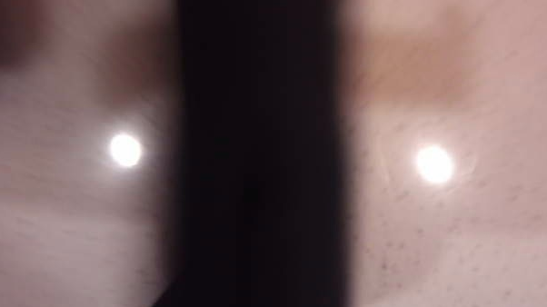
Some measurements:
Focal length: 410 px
How far forward of the tool tip is the phone at pixel (255, 125), along the tool axis? Answer in mm.
=> 27 millimeters
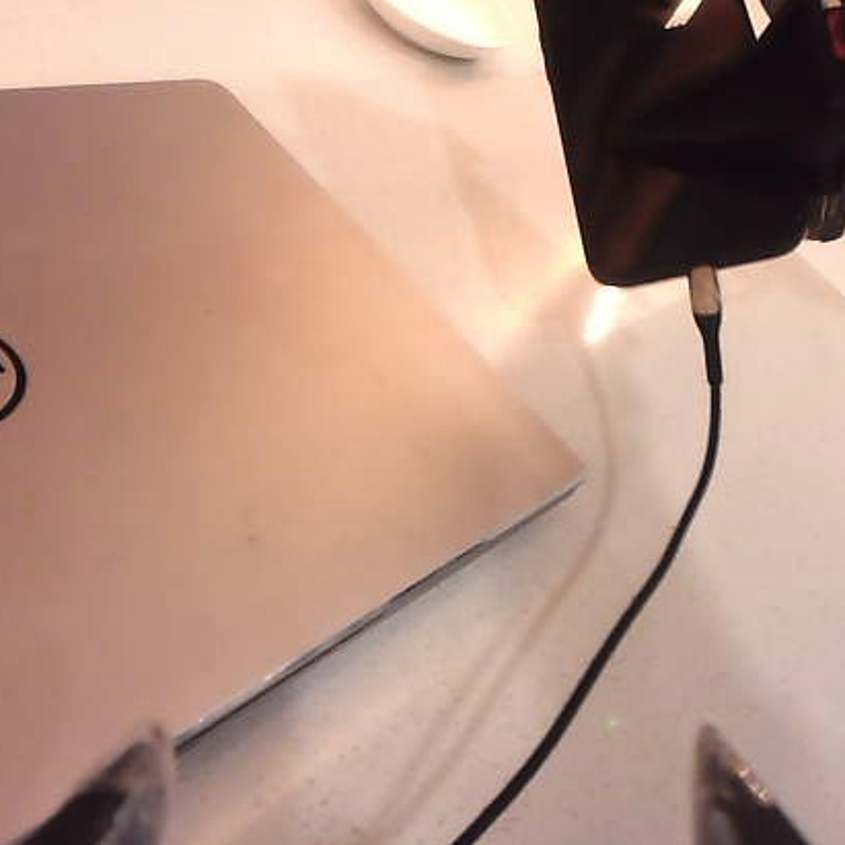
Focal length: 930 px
How far forward of the tool tip is the laptop at pixel (87, 416), along the tool axis? Answer in mm.
=> 152 millimeters
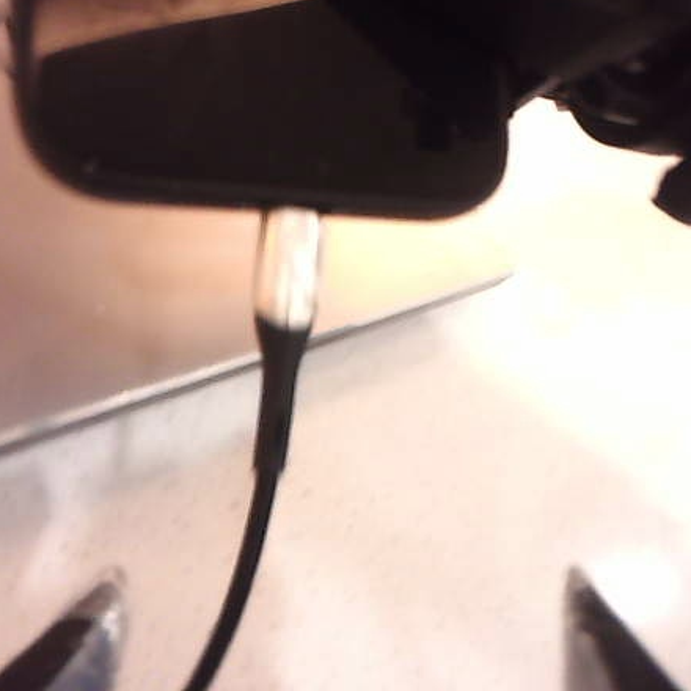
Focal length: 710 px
How far forward of the tool tip is the black phone at pixel (261, 110), along the tool axis? Answer in mm.
=> 43 millimeters
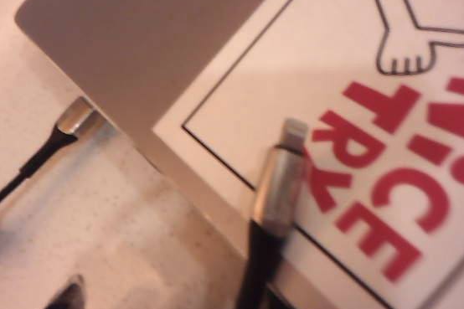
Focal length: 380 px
How far forward of the tool tip is the red-lettered sticker at pixel (351, 150), along the tool axis? Answer in mm.
=> 20 millimeters
